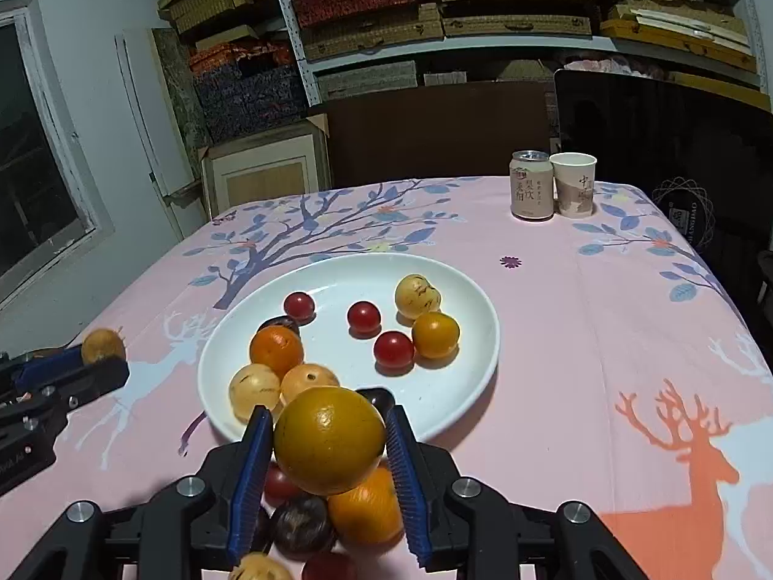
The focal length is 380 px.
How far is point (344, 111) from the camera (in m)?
1.290
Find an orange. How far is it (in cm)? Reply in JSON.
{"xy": [366, 515], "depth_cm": 18.3}
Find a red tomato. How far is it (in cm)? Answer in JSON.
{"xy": [394, 349], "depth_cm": 29.1}
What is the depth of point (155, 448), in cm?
30.0
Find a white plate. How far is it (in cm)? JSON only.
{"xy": [435, 396], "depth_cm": 27.1}
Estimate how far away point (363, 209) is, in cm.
62.8
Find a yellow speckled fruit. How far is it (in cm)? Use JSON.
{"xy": [329, 435], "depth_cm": 11.2}
